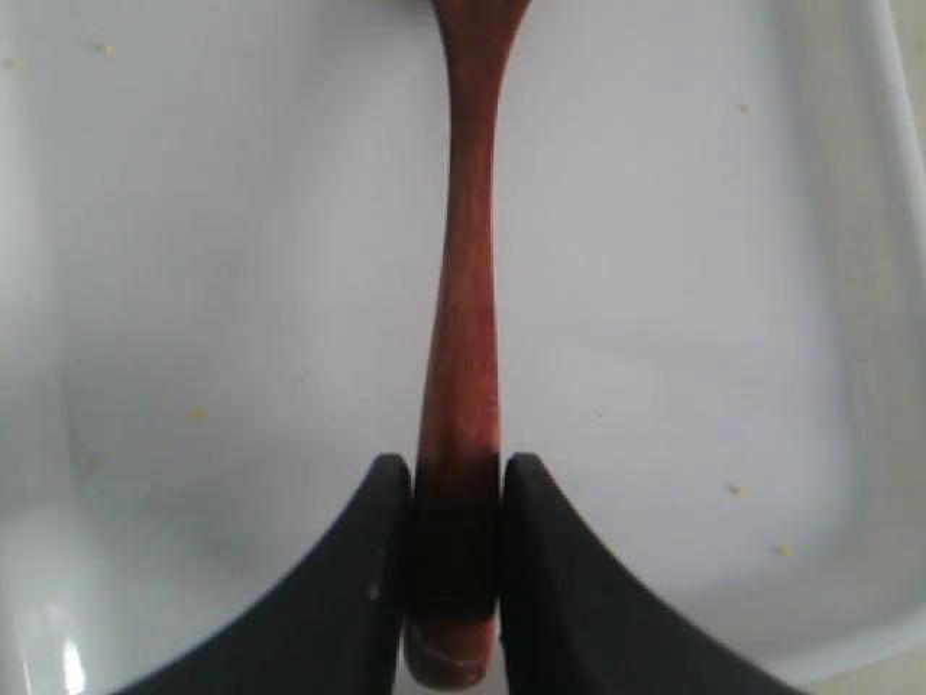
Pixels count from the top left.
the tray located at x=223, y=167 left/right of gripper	left
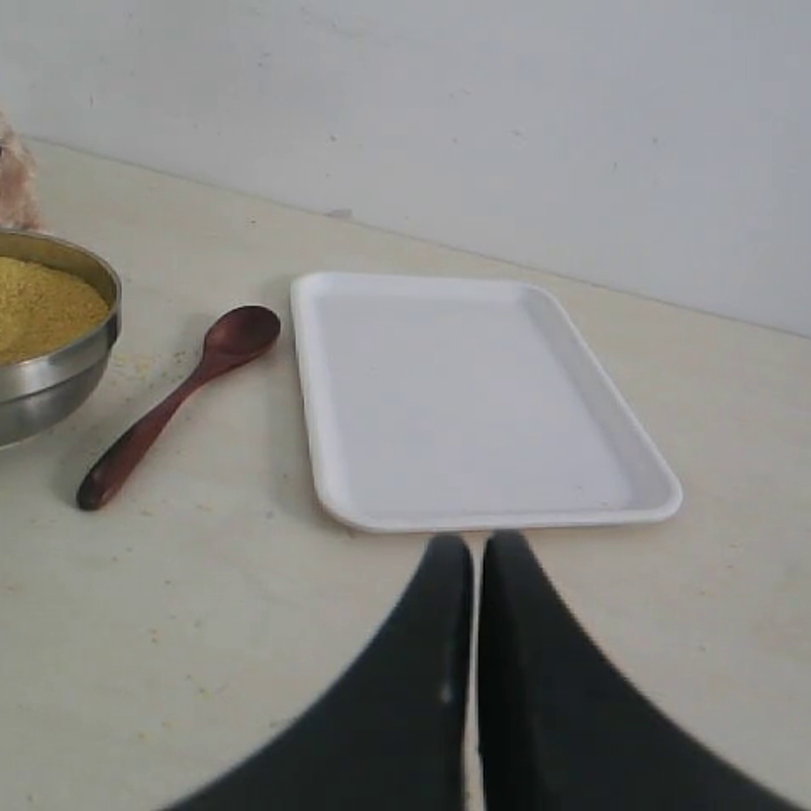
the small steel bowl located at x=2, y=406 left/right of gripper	left
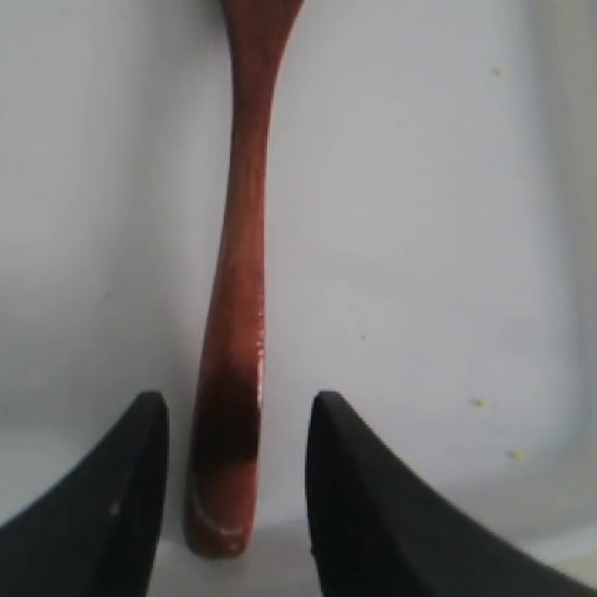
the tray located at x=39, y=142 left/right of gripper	left
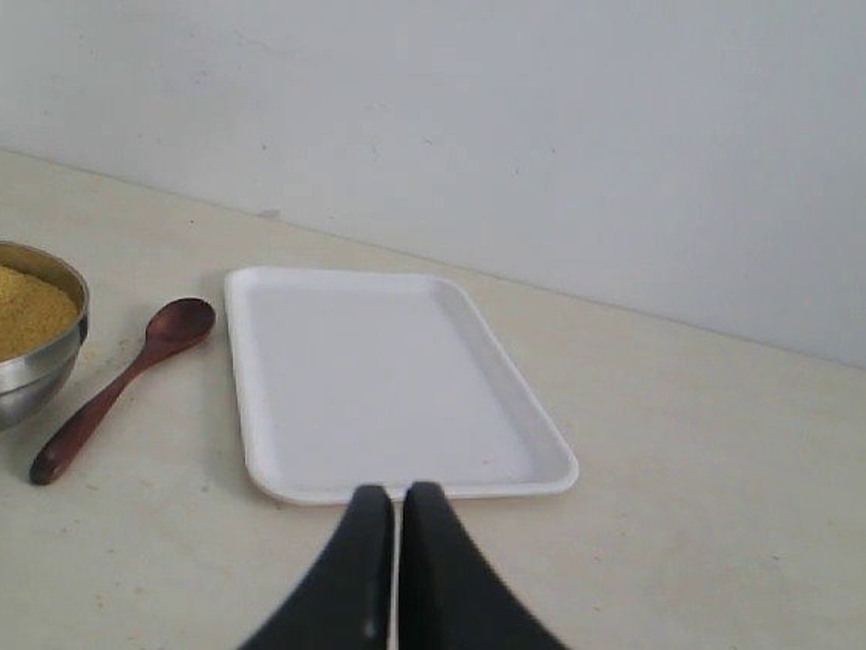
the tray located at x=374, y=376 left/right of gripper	left
